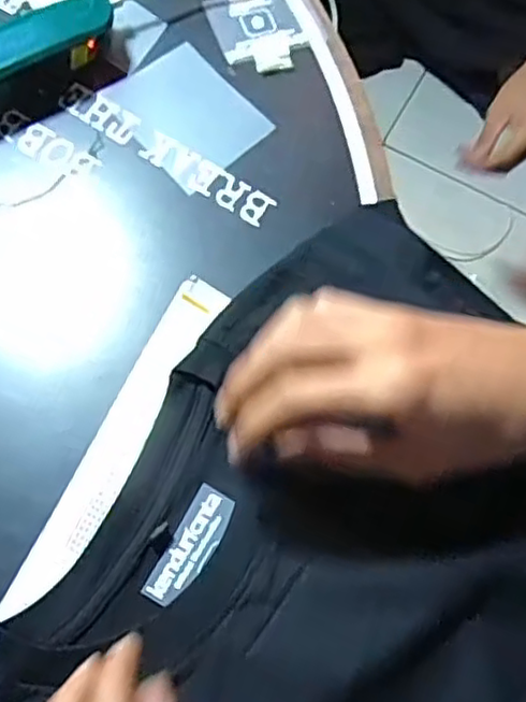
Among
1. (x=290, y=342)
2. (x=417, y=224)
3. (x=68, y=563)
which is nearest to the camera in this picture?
(x=290, y=342)

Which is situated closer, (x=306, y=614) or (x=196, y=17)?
(x=306, y=614)

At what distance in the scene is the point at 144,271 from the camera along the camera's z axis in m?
0.427

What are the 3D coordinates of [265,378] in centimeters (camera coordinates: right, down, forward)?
(0.1, 1.3, 32.4)

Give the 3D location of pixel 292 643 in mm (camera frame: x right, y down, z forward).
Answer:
(14, 147, 352)

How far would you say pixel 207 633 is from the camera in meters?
0.351

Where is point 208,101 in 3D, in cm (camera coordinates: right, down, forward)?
(-3.7, -16.5, 47.9)

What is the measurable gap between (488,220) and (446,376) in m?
0.848

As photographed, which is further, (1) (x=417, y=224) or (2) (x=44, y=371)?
(1) (x=417, y=224)

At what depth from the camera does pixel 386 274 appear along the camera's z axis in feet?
1.382

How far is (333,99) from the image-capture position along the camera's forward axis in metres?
0.489

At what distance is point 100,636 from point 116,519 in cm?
5.8

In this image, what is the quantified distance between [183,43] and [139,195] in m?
0.121

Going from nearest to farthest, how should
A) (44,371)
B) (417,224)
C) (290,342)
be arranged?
(290,342) → (44,371) → (417,224)

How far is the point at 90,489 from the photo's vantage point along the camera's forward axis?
37.5 centimetres

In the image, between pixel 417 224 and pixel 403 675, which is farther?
pixel 417 224

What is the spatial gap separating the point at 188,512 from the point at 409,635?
127 mm

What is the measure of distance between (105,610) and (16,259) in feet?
0.697

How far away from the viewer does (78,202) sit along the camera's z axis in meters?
0.436

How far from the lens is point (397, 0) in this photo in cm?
107.0

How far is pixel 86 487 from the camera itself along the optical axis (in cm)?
37.7

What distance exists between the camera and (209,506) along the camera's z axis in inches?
14.72

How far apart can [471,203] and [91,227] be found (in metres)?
0.813
